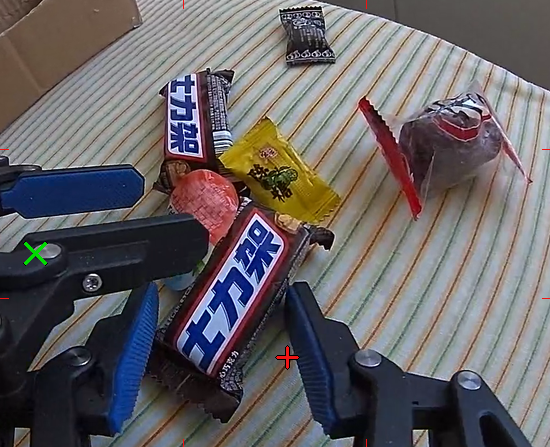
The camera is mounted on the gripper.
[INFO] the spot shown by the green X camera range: 67 mm
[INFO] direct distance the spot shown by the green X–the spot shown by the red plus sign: 89 mm
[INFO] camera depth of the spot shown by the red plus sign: 121 mm
